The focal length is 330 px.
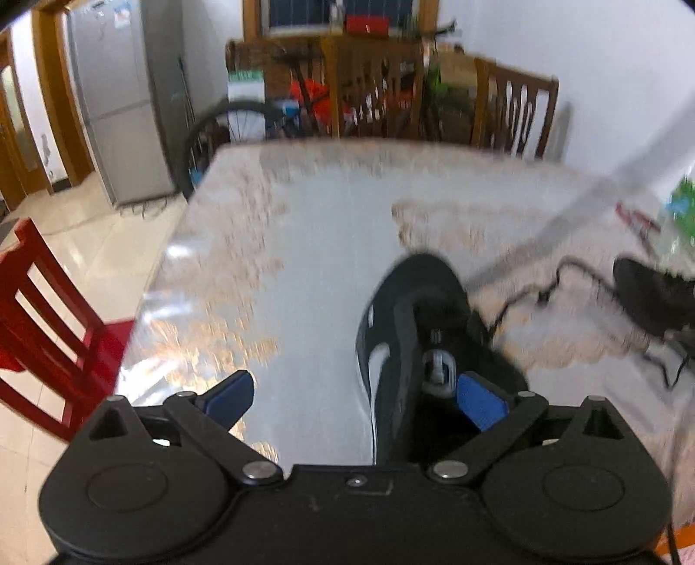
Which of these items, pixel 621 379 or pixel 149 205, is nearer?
pixel 621 379

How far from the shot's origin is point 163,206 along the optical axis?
173.9 centimetres

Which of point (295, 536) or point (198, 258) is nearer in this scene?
point (295, 536)

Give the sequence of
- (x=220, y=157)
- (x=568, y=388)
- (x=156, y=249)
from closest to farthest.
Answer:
(x=568, y=388) → (x=220, y=157) → (x=156, y=249)

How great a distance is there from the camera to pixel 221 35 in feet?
4.884

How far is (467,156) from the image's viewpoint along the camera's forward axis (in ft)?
2.035

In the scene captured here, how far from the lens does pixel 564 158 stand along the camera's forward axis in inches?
47.34

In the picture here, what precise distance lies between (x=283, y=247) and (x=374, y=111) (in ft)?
3.977

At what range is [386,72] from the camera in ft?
3.426

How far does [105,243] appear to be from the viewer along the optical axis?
59.80 inches

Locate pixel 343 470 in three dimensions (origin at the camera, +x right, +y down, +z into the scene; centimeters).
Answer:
(-0.2, 3.5, 5.8)

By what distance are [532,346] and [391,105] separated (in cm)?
127.0

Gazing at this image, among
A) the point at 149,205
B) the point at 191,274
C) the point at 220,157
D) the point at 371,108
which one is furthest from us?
the point at 149,205

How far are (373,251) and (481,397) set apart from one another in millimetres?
312

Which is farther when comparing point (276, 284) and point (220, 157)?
point (220, 157)

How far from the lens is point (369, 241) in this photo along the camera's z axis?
1.361ft

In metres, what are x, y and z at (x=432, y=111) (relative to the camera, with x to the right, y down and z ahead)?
(0.385, -0.930, 1.396)

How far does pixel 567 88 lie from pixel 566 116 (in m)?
0.146

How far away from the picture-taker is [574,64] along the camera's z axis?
2.982 feet

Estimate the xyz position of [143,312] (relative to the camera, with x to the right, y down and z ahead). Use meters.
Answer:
(-0.249, 0.019, 0.318)

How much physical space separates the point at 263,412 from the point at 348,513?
0.773 ft

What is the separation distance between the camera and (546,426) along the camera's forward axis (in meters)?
0.078

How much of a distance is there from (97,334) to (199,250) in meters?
0.568
